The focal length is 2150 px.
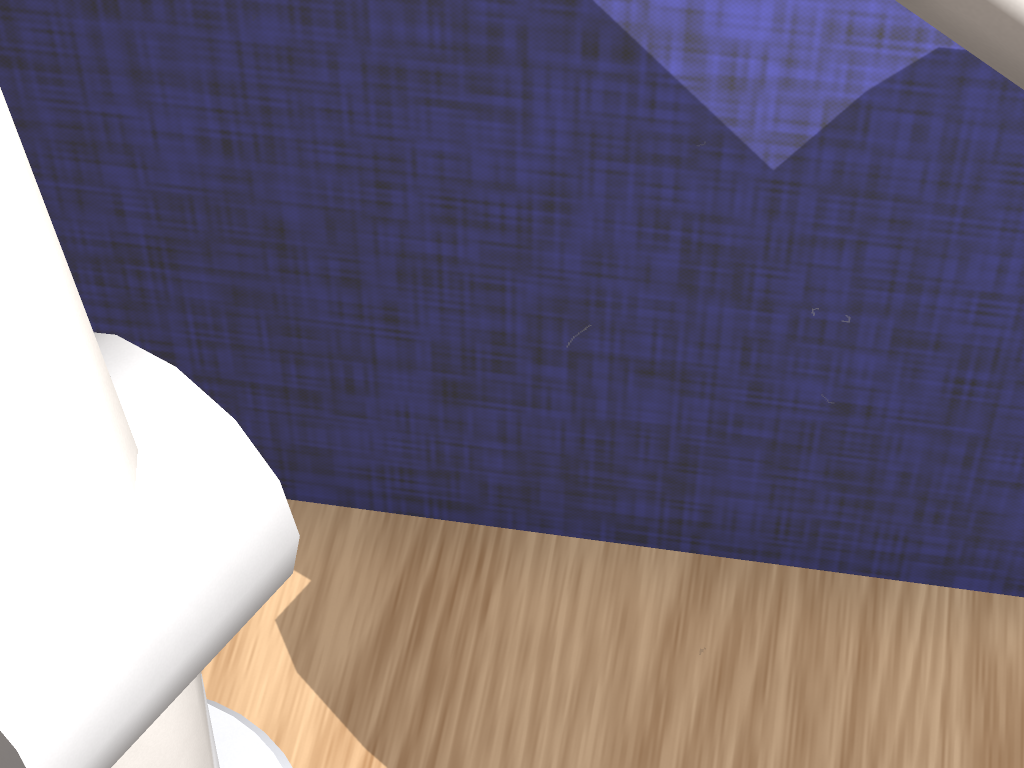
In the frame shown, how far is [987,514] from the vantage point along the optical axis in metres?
0.84

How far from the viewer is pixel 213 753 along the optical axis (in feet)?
2.37

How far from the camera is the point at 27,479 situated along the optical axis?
56.8cm

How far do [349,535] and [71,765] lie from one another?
12.00 inches

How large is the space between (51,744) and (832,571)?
389mm

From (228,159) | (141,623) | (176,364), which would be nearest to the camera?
(141,623)

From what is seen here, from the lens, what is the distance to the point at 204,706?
70.1 centimetres

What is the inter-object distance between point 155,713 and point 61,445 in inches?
3.98

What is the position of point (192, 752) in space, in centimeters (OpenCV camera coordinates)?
(-10.2, 11.8, 68.7)

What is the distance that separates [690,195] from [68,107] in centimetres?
22.1

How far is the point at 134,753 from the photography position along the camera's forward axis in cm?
65.4

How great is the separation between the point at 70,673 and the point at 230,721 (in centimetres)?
20.8

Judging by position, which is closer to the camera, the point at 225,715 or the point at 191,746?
the point at 191,746

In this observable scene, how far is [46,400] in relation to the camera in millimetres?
561

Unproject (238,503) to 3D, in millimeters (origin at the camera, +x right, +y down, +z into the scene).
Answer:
(-80, 35, 627)

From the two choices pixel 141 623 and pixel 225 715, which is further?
pixel 225 715

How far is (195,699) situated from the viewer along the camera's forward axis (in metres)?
0.68

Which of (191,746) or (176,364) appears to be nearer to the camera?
(191,746)

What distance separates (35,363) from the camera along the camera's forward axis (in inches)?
21.82

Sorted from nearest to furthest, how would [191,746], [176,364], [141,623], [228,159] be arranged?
1. [141,623]
2. [191,746]
3. [228,159]
4. [176,364]

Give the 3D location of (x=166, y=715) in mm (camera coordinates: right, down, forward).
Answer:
(-105, 101, 656)

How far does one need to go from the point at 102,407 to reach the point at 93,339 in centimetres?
1.9

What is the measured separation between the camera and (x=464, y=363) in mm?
822
